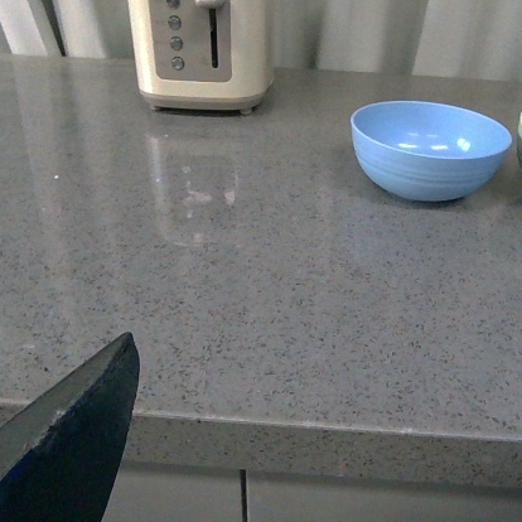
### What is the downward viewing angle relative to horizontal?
Approximately 35°

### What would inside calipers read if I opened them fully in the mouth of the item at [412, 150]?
Approximately 0.125 metres

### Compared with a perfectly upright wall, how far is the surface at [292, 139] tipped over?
Approximately 90°

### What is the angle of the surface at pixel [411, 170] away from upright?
Approximately 17°

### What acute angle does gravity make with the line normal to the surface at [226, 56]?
Approximately 90°

